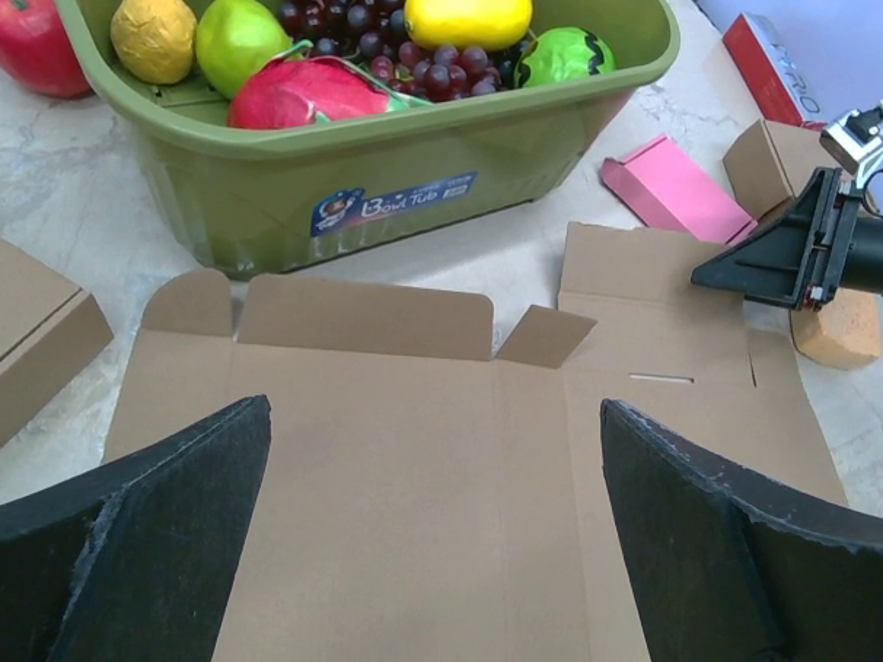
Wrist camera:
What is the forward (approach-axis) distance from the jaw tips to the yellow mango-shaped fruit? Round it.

About 39 cm.

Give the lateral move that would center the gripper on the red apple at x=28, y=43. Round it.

28 cm to the left.

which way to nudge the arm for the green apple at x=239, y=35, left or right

Left.

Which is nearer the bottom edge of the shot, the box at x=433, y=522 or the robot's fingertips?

The box at x=433, y=522.

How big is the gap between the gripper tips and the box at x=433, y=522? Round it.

About 24 cm.

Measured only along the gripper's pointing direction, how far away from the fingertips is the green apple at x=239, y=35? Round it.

About 33 cm.

